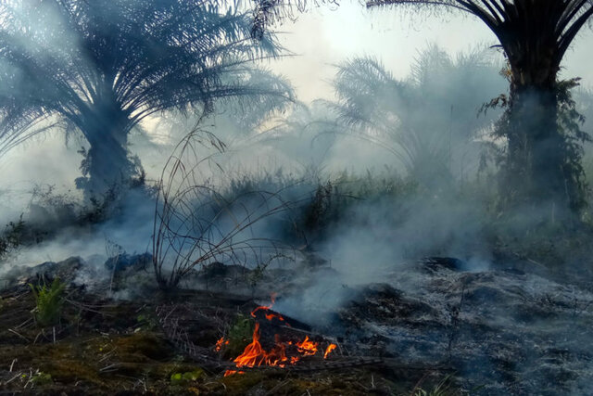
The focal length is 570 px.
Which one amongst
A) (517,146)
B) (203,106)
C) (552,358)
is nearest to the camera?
(552,358)

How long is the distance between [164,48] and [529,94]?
6.36 metres

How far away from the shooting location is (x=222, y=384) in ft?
9.90

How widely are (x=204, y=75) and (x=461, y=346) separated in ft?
28.0

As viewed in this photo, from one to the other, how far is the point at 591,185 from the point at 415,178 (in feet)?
11.2

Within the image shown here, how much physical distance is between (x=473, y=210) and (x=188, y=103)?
6.19m

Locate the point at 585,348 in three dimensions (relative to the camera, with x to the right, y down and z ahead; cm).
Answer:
(202, 105, 402)

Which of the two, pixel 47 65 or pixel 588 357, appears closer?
pixel 588 357

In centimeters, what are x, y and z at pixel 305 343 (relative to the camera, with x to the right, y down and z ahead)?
(6, 101, 397)

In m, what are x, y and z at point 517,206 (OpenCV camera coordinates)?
(3.04, 0.11, 7.91)

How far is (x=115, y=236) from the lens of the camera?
859 cm

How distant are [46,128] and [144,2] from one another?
6216 mm

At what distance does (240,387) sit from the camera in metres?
3.03

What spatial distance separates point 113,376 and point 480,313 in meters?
3.17

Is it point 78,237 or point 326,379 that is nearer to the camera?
point 326,379

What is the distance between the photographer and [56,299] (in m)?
4.28

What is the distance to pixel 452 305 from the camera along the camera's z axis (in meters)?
5.20

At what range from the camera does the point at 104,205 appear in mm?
9430

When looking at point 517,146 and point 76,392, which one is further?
point 517,146

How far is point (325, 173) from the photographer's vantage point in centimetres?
1077

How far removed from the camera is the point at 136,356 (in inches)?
135

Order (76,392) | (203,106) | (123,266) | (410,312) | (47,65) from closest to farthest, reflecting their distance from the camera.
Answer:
(76,392) → (410,312) → (123,266) → (47,65) → (203,106)

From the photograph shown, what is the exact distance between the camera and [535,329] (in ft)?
14.8
